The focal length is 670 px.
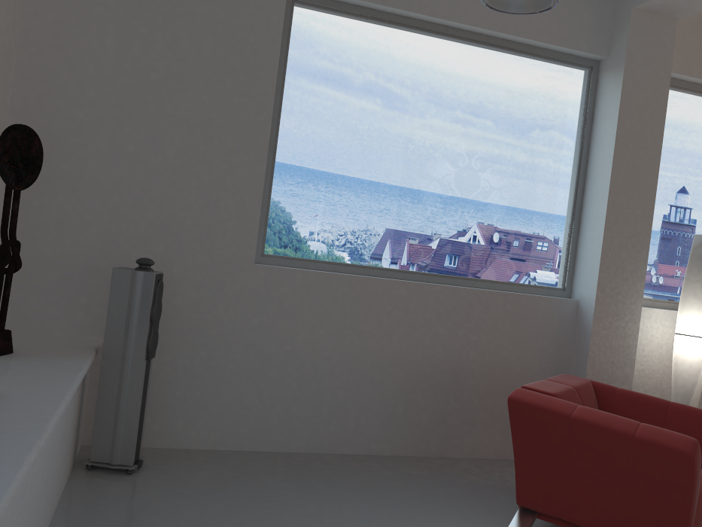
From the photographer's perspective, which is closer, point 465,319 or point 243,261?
point 243,261

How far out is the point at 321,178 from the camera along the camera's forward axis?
14.7ft

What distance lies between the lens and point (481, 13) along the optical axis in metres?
4.59

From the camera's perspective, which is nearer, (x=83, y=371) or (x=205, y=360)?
(x=83, y=371)

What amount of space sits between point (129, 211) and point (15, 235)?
0.83m

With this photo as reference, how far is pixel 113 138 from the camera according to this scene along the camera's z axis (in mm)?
4013

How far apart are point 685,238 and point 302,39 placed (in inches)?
133

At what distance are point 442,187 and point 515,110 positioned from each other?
2.67 feet

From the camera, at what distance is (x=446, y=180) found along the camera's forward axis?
473 centimetres

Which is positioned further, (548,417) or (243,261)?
(243,261)

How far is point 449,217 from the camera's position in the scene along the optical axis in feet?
15.6

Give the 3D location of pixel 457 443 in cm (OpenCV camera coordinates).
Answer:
(75, 127, 471)

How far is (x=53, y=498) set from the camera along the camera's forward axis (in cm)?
300

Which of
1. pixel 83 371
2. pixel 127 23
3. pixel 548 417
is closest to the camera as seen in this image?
pixel 83 371

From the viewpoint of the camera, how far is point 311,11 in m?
4.41

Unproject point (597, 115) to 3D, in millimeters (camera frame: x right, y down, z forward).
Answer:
(1834, -1102, 4931)

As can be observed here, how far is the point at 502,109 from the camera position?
4811 millimetres

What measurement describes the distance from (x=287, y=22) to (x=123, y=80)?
112 cm

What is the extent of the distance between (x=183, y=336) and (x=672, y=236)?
3.81m

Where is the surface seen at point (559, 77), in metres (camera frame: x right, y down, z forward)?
(1.55, -1.38, 4.92)

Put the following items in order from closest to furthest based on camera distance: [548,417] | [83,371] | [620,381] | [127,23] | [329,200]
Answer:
[83,371], [548,417], [127,23], [329,200], [620,381]

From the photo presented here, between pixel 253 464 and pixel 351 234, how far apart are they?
1.61m

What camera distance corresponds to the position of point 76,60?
155 inches
